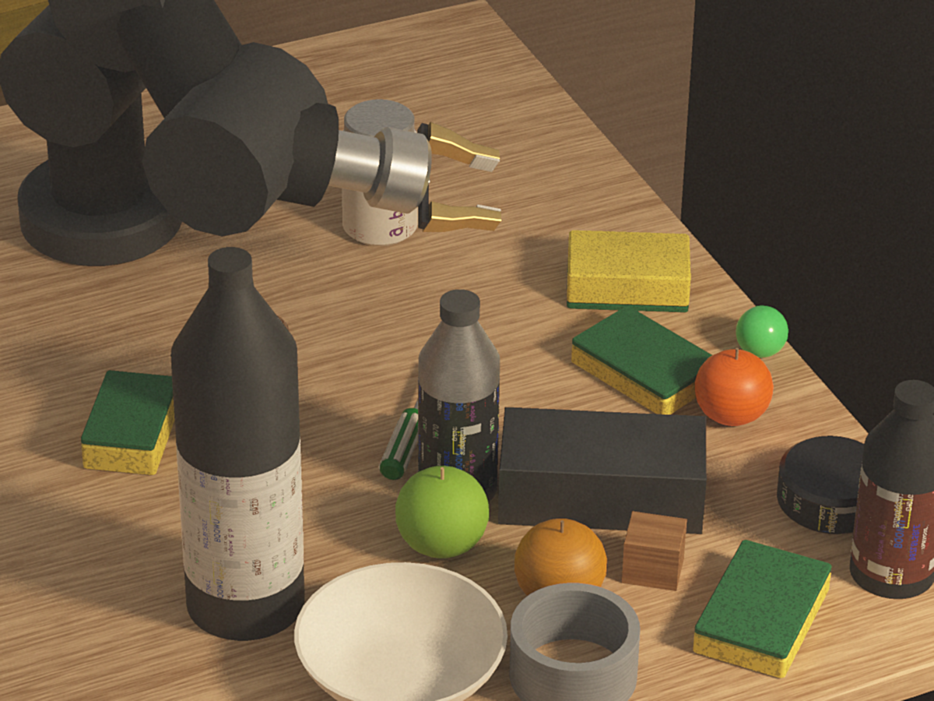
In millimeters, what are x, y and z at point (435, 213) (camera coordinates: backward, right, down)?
(-2336, -25, -109)

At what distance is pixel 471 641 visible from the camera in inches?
83.98

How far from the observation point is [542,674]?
2071mm

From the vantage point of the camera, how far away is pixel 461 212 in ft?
7.703

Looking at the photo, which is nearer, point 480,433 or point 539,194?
point 480,433

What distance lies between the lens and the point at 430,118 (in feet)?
8.898

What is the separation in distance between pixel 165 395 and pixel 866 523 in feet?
1.853

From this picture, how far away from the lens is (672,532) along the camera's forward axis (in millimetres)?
2191

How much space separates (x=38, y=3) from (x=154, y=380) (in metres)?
1.811

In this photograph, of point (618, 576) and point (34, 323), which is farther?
point (34, 323)

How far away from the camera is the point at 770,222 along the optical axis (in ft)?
9.767

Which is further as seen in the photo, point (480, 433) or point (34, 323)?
point (34, 323)

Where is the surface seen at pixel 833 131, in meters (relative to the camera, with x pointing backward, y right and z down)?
(-2.804, 0.350, -0.209)

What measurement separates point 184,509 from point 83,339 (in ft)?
1.229

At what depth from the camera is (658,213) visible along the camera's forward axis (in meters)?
2.594

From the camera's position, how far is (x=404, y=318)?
2.466m

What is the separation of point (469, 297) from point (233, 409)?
248mm
